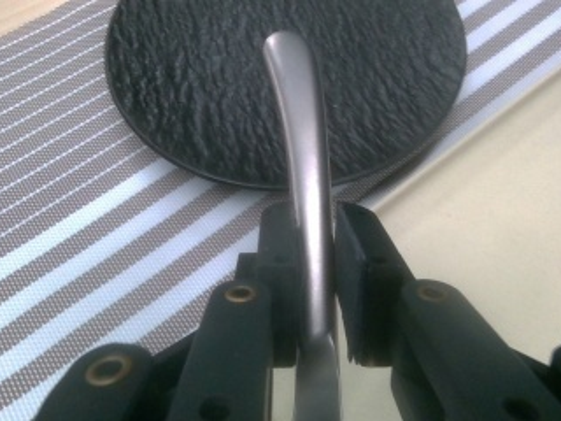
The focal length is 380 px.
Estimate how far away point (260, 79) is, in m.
0.226
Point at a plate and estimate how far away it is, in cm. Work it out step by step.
Location: (197, 79)
Endpoints: (113, 94), (456, 94)
Size in pixels = 456 − 113 = 343 px
Physical size ≈ 18.6 cm
Depth = focal length × physical size ÷ size in pixels = 380 × 18.6 ÷ 343 = 20.6 cm
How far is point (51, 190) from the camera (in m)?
0.210
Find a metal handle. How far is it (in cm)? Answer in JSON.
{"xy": [304, 165], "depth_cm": 9.5}
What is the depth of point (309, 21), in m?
0.242
